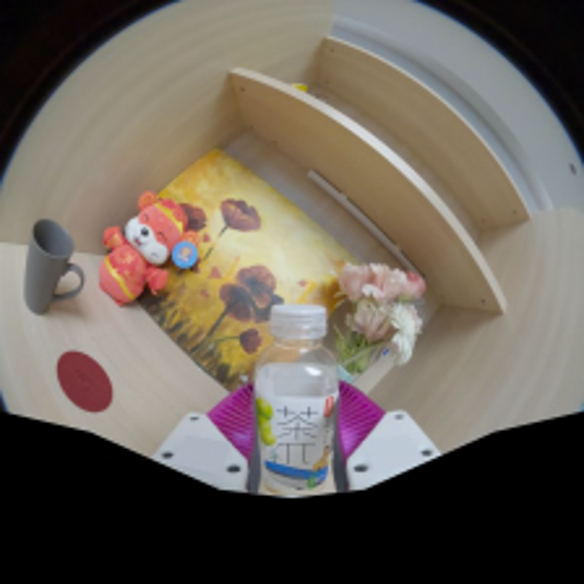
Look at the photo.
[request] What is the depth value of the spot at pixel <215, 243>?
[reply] Approximately 459 millimeters.
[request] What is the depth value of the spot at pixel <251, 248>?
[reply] Approximately 470 millimeters.
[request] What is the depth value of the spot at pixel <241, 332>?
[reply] Approximately 445 millimeters.
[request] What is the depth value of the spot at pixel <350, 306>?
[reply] Approximately 490 millimeters.
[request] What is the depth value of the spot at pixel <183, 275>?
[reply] Approximately 439 millimeters.
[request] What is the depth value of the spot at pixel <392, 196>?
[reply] Approximately 368 millimeters.
